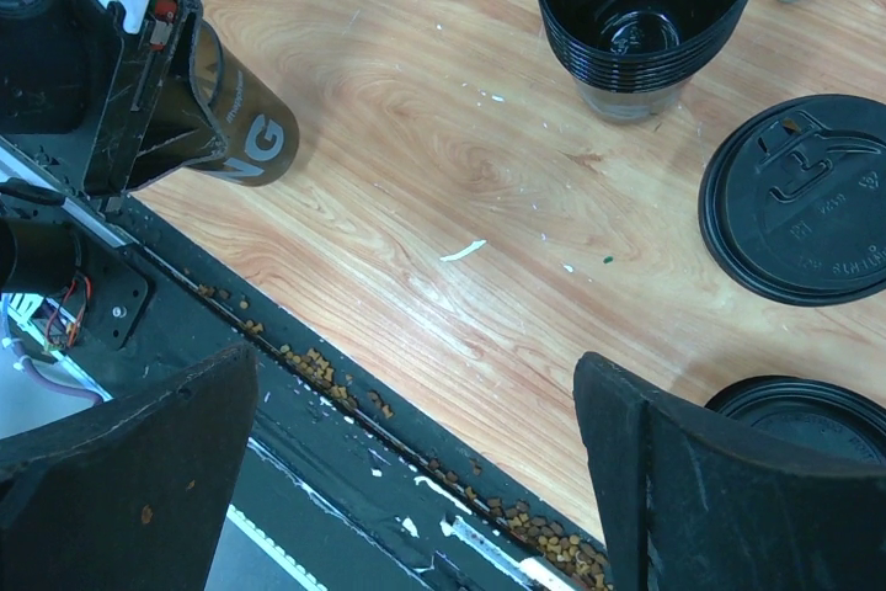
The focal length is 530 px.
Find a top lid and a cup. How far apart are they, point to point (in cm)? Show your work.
Top lid: at (826, 191), depth ≈ 21.6 cm
Cup: at (630, 67), depth ≈ 22.4 cm
Gap in the image plane ≈ 9.5 cm
Depth gap = 22.4 − 21.6 = 0.8 cm
Straight-line distance = √(gap in the image plane² + depth gap²) = √(9.5² + 0.8²) = 9.5 cm
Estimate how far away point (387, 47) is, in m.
0.387
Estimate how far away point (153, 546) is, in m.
0.096
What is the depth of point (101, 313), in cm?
45.6
